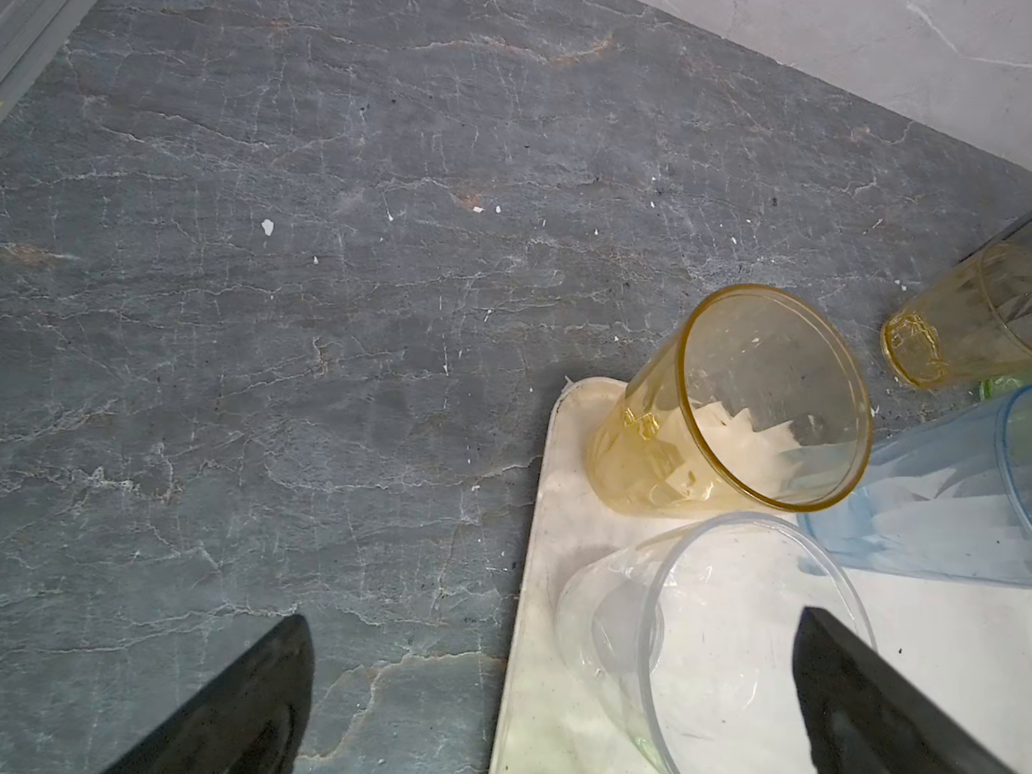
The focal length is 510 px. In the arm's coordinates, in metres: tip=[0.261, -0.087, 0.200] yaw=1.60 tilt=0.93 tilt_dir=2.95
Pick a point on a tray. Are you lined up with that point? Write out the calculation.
Tray: pixel (970, 640)
Going straight down, the gripper lands at: (454, 623)
Error right in the picture ≈ 0.340 m
Error up in the picture ≈ -0.011 m
Picture right, in the arm's axes = (cos(yaw), sin(yaw)) = (cos(1.60), sin(1.60)) = (-0.029, 1.000)
Picture up, in the arm's axes = (-sin(yaw), cos(yaw)) = (-1.000, -0.029)
Move = error right × picture right + error up × picture up = 0.340 × (-0.029, 1.000) + (-0.011) × (-1.000, -0.029) = (0.001, 0.340) m
Goal = tip + move = (0.261, -0.087) + (0.001, 0.340) = (0.262, 0.253) m
Distance to move = √(0.001² + 0.340²) = 0.340 m
Lined up (within 0.02 m)? 0.340 ≥ 0.02, so no
